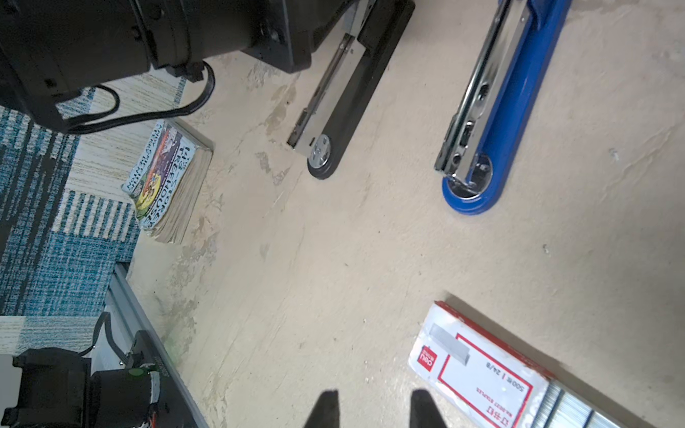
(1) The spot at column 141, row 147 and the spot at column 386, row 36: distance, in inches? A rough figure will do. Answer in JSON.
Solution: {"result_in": 22}
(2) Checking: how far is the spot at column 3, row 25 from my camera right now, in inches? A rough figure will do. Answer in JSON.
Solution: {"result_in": 5}
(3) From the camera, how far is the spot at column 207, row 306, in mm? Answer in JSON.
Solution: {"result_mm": 410}
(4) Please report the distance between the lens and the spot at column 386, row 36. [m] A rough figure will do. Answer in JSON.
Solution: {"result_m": 0.27}
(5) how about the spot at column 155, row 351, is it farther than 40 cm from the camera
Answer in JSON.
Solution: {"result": true}
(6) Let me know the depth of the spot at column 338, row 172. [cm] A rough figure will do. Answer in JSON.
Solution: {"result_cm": 29}
